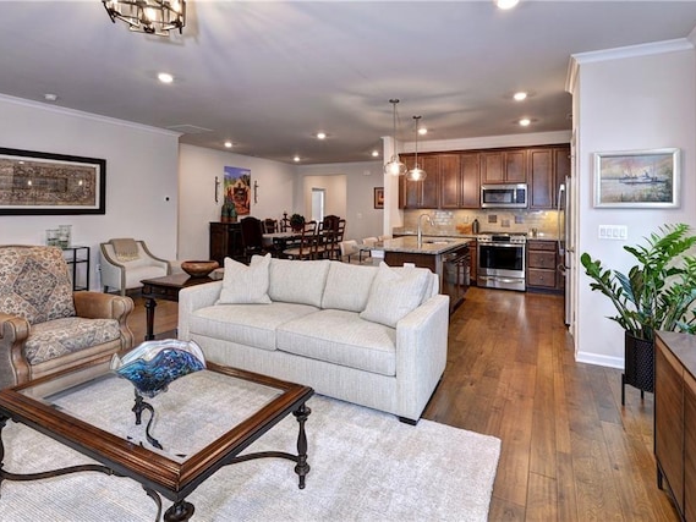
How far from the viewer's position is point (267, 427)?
160cm

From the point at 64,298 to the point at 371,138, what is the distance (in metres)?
5.34

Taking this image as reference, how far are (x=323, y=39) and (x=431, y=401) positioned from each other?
9.04 feet

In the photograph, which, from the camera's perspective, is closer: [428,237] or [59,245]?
[59,245]

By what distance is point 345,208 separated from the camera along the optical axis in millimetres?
11633

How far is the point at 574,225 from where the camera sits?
399 cm

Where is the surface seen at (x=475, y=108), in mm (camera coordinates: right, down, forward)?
(1570, -1886, 5111)

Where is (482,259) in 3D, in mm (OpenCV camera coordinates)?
(2222, -20, 6841)

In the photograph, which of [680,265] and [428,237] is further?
[428,237]

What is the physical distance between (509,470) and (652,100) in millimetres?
3031

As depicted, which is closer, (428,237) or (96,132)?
(96,132)

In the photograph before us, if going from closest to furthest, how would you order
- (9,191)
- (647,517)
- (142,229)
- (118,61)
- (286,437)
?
1. (647,517)
2. (286,437)
3. (118,61)
4. (9,191)
5. (142,229)

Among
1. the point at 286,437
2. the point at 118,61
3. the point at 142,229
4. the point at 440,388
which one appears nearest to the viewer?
the point at 286,437

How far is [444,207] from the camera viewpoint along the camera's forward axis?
729cm

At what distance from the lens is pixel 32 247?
10.2ft

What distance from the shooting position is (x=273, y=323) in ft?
9.38

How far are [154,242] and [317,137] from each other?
3179 mm

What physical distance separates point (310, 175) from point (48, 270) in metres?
8.35

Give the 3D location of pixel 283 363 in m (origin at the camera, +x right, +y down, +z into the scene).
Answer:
(-0.44, 0.69, 2.80)

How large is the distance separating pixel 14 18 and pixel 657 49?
471 cm

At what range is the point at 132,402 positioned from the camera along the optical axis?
2336mm

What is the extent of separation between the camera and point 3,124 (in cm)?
479

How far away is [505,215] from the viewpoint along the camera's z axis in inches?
285
